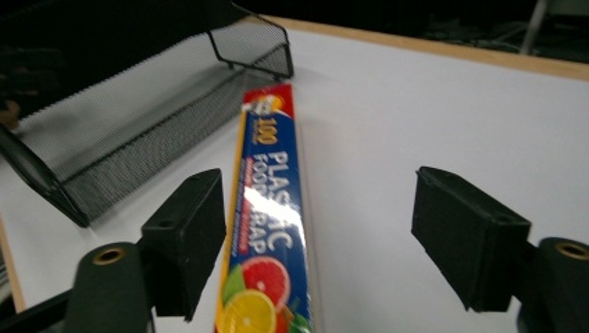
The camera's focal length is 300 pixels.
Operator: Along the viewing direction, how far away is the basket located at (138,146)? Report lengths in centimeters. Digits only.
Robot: 28.8
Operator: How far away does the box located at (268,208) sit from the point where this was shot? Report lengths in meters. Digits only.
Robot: 0.199
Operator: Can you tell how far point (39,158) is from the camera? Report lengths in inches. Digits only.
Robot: 15.0
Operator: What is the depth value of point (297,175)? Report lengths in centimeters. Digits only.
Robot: 21.8
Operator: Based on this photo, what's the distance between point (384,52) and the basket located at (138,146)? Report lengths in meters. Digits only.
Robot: 0.352
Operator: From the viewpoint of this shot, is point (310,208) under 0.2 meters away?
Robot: Nope
